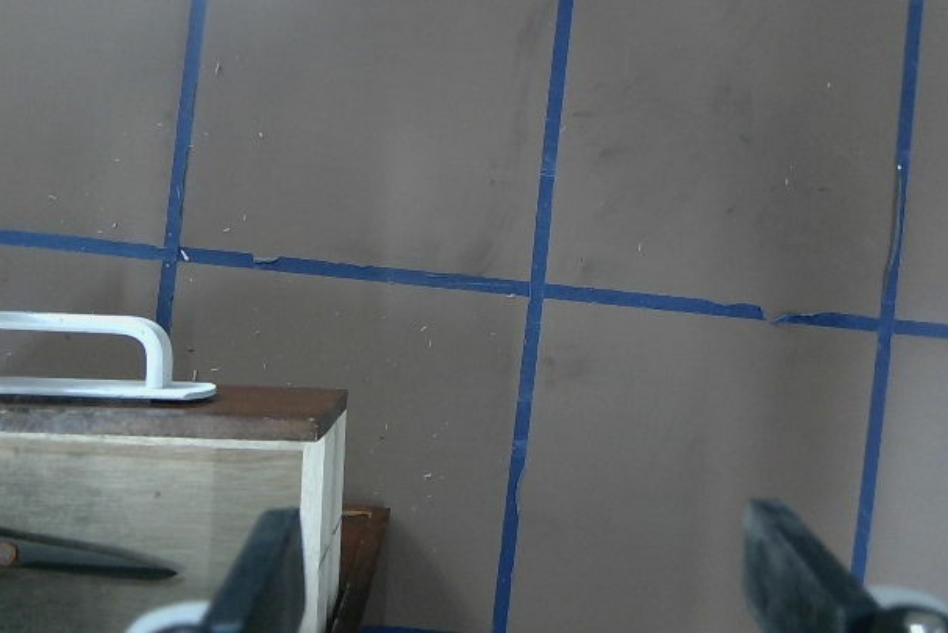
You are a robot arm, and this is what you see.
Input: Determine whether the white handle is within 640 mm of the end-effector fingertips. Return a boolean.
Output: true
